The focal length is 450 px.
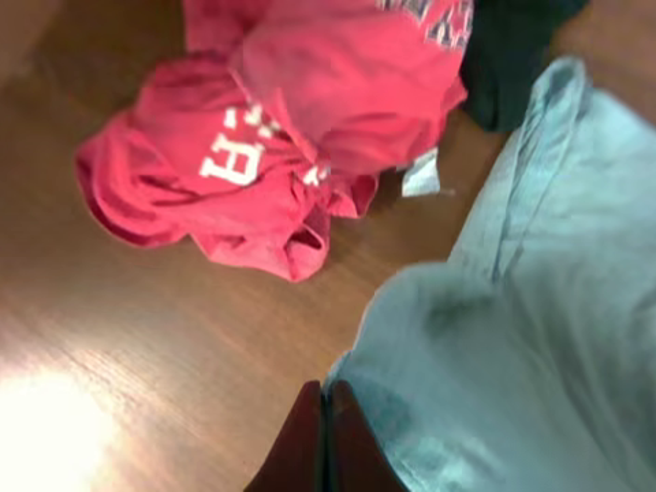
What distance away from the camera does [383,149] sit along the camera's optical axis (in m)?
0.337

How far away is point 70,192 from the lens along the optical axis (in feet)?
1.385

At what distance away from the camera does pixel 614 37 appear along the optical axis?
368 mm

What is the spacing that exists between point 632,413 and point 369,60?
0.319 m

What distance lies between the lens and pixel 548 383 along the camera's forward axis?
327 mm

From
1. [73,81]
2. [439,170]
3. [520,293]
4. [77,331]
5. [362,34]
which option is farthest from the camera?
[73,81]

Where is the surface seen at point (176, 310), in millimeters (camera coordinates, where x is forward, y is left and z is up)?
(385, 131, -56)

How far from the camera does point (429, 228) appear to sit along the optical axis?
1.194 ft

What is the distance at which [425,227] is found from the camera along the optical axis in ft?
1.196

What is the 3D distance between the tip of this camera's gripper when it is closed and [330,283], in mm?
273

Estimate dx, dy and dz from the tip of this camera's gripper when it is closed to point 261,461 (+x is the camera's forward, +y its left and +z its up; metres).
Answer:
(0.257, 0.053, -0.138)

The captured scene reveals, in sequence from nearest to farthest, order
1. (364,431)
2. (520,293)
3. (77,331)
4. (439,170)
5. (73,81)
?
1. (364,431)
2. (520,293)
3. (439,170)
4. (77,331)
5. (73,81)

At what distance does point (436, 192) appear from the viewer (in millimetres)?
368

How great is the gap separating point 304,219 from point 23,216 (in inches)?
11.14

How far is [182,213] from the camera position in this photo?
0.341 metres

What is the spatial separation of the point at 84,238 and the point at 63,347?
0.100 meters

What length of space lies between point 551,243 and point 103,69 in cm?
44.7

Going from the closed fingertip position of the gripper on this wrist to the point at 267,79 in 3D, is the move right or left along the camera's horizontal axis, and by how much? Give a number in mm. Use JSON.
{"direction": "left", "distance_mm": 43}

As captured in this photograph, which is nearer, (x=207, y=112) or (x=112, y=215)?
(x=207, y=112)

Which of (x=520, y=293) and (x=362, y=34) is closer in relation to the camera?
(x=362, y=34)

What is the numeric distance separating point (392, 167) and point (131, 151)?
0.206 m

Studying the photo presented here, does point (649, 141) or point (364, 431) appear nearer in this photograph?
point (364, 431)

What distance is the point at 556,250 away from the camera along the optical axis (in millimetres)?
345

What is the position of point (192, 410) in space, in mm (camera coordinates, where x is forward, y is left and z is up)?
(368, 113, -137)

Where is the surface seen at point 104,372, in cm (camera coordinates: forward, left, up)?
(38.5, 19.4, -11.0)

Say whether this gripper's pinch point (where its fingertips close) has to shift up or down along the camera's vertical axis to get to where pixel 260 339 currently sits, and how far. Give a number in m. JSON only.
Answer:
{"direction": "down", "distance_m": 0.044}

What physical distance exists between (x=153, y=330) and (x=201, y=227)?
10.6cm
